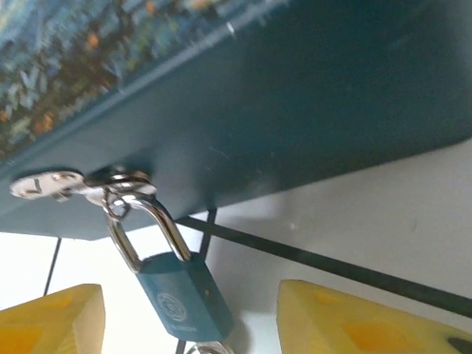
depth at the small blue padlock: 0.10 m.
